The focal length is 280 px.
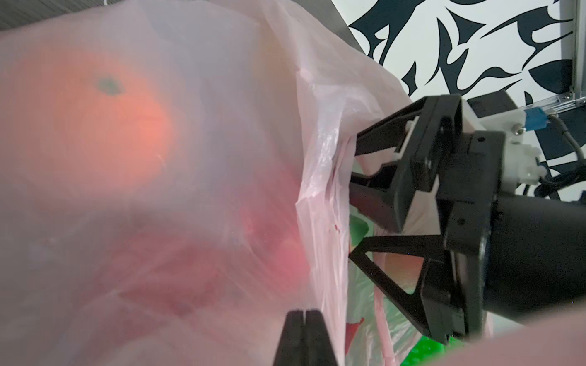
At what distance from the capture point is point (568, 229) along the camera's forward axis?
112 mm

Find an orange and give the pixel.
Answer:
(100, 126)

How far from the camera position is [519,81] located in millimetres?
735

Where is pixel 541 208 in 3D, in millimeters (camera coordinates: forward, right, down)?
(121, 111, 10)

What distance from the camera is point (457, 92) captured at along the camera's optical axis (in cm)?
78.3

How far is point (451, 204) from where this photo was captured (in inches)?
4.59

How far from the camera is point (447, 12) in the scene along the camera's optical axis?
1.935ft

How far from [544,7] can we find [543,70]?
19.2cm

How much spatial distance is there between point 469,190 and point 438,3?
63.6cm

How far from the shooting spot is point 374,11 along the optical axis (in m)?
0.595

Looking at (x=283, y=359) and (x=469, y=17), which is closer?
(x=283, y=359)

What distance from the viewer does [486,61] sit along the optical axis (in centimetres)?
69.0

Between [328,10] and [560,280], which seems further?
[328,10]

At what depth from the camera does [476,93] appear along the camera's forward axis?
0.782 m

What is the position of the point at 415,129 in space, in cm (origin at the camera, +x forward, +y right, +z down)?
(12.8, 5.8, -2.4)

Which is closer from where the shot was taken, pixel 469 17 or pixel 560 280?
pixel 560 280

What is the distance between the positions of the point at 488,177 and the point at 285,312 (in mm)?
158

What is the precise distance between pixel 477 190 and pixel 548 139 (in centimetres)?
92.4
